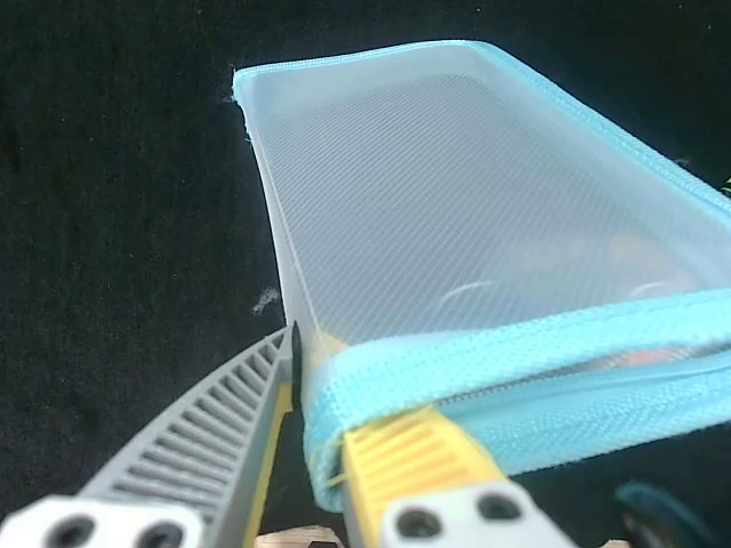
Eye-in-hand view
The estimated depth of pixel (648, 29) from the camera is 27.1 cm.
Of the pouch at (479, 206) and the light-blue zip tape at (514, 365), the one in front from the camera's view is the light-blue zip tape.
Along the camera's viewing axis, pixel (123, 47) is 25.5 cm out.
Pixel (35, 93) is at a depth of 25.5 cm.
